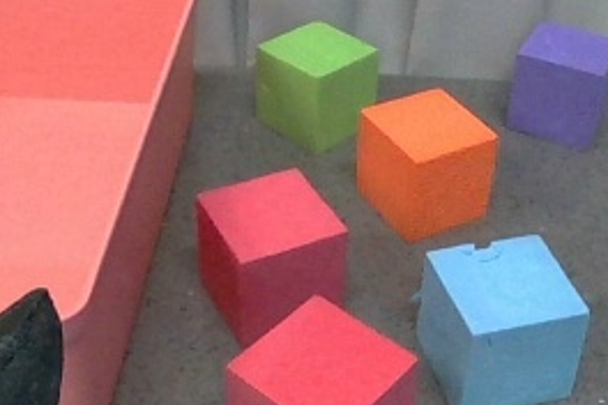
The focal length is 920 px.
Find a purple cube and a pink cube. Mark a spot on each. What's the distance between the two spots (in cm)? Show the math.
Purple cube: at (567, 65), depth ≈ 62.4 cm
Pink cube: at (321, 396), depth ≈ 37.7 cm
Offset in the image plane ≈ 22.6 cm
Depth offset = 62.4 − 37.7 = 24.7 cm
Total distance = √(offset in the image plane² + depth offset²) = √(22.6² + 24.7²) = 33.5 cm
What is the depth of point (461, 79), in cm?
72.5
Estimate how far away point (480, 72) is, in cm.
72.8
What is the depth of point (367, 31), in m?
0.73
